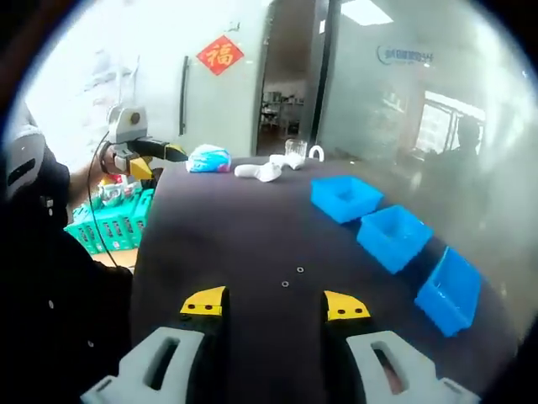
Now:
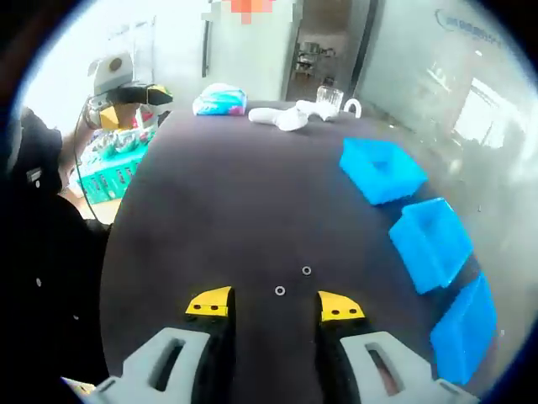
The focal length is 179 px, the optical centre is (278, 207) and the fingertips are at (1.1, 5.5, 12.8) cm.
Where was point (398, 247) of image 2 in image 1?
[365, 247]
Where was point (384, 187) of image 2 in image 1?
[347, 209]
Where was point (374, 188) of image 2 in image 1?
[339, 211]
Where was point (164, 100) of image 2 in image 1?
[179, 158]
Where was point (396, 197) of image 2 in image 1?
[359, 215]
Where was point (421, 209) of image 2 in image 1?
[379, 217]
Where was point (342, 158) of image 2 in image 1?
[312, 195]
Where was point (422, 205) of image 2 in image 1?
[379, 213]
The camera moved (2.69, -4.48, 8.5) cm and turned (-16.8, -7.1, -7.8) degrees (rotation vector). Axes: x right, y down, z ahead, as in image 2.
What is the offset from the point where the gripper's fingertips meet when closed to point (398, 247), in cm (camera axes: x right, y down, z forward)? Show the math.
In image 1: (365, 247)
Lens distortion: large, but it mostly cancels out here
With the camera's turn undone = (365, 247) rotated by (16.8, 7.1, 7.8) degrees = (388, 208)
Parallax in y = 208 - 247 = -39 px
Pixels from centre = 208 - 207 = 1 px
Depth = (focal length * move down - pixels from centre * move ahead) / parallax = (179 * (-4.48) - 1 * 8.5) / (-39) = (-801.92 - 8.5) / (-39) = -810.42 / (-39) = 20.8 cm
Right of the camera: about 17.0 cm
Down from the camera: about 5.7 cm
Offset = (right, down, depth) - fingertips = (17.0, 5.7, 20.8) - (1.1, 5.5, 12.8) = (15.9, 0.2, 8.0) cm
If I closed now, would that point be between the fingertips? no
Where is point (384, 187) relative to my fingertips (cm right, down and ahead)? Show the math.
In image 1: (347, 209)
Lens distortion: too large to triangulate
Depth: about 23.3 cm
Right of the camera: about 15.9 cm
Down from the camera: about -3.0 cm
Offset = (right, down, depth) - fingertips = (15.9, -3.0, 23.3) - (1.1, 5.5, 12.8) = (14.8, -8.5, 10.5) cm
If I closed now, would that point be between the fingertips? no
